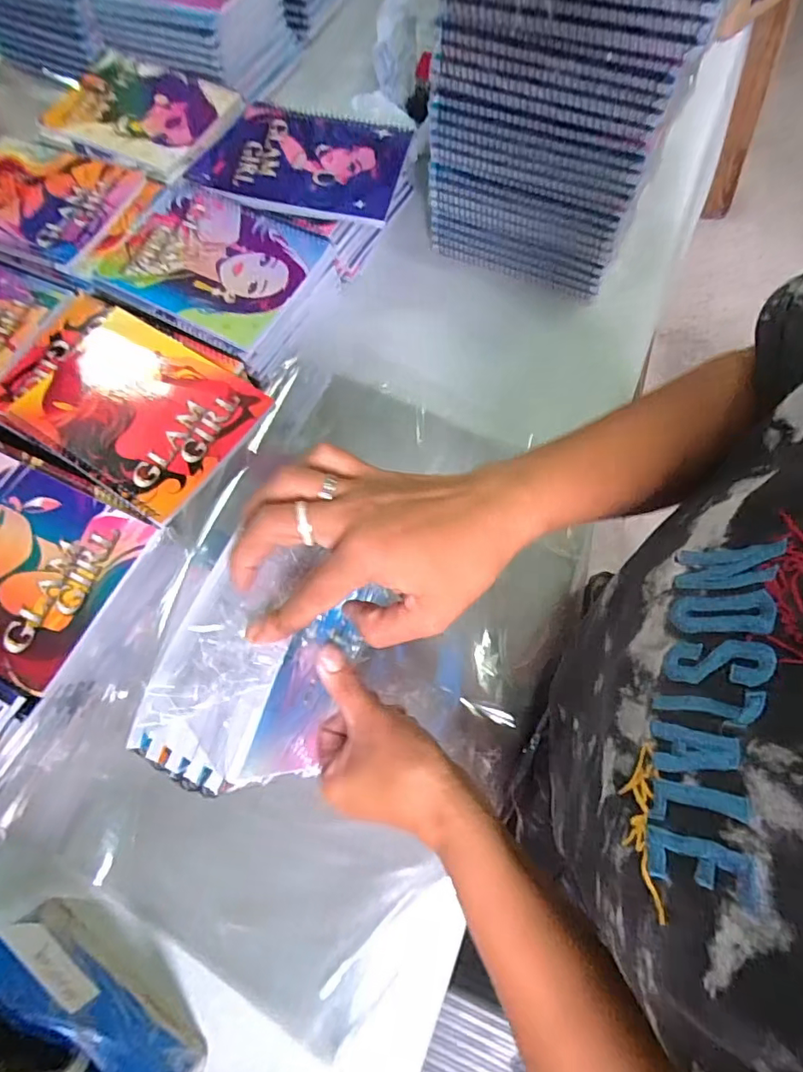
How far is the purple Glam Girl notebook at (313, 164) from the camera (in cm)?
57.9
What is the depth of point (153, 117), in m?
0.62
